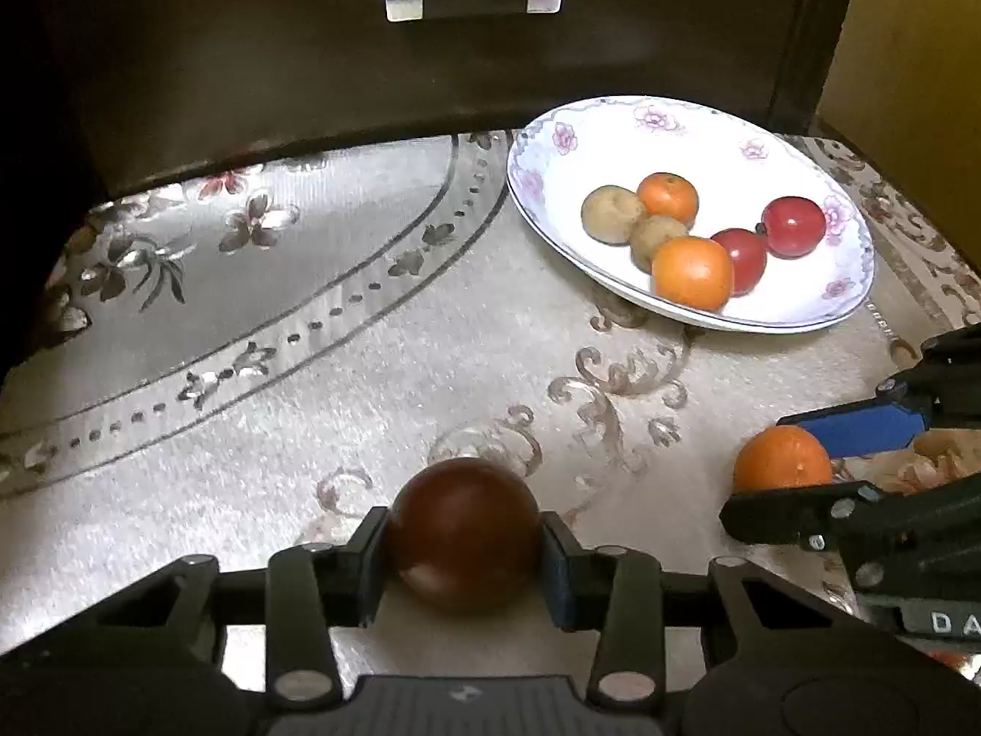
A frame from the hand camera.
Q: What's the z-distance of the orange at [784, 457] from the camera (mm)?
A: Roughly 141 mm from the viewpoint.
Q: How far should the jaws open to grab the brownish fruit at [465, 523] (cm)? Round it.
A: Probably around 4 cm.
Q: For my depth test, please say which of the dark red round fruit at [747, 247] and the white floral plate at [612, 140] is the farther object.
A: Farther: the white floral plate
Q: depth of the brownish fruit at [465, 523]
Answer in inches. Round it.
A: It's roughly 5 in from the lens.
